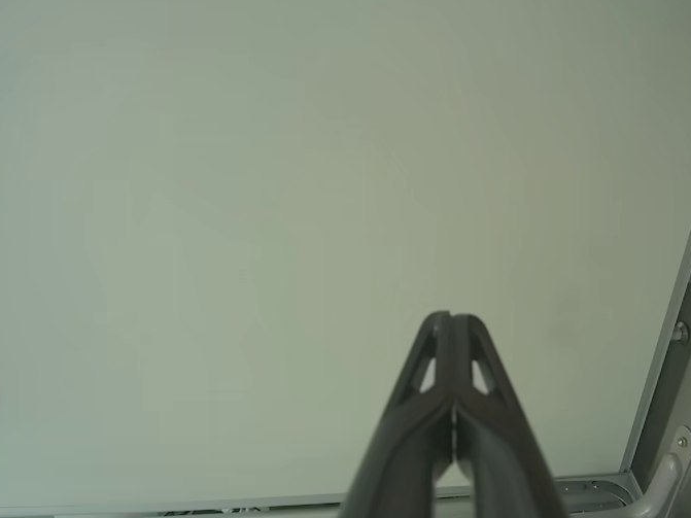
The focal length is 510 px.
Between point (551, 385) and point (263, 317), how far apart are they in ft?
1.51

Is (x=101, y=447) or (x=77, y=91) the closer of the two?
(x=77, y=91)

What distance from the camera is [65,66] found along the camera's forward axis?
60.3 centimetres

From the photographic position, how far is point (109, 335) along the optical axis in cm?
75.6

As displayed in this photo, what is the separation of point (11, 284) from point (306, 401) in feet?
1.38

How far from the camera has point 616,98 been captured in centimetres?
56.5

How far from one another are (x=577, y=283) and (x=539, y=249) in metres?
0.08

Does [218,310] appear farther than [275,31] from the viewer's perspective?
Yes

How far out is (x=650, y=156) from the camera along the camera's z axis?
59.0cm

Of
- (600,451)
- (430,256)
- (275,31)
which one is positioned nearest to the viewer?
(275,31)

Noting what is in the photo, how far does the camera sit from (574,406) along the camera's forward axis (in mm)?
780

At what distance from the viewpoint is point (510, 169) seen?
617 millimetres

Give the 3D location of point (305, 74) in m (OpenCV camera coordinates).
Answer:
(-0.043, -0.206, 0.594)

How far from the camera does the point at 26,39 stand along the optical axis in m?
0.59

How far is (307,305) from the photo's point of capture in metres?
0.72

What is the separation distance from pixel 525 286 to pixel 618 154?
0.21 m

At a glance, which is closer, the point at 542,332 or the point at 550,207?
the point at 550,207

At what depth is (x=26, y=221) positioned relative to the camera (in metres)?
0.69

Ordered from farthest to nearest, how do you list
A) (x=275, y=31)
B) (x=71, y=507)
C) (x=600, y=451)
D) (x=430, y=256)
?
(x=71, y=507)
(x=600, y=451)
(x=430, y=256)
(x=275, y=31)

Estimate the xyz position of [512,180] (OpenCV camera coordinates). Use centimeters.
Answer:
(21.1, -10.0, 62.3)

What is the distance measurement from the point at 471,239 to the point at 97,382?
1.915 ft

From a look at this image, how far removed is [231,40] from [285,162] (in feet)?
0.46

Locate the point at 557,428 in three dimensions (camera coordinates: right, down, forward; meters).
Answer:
(0.361, 0.292, 0.805)
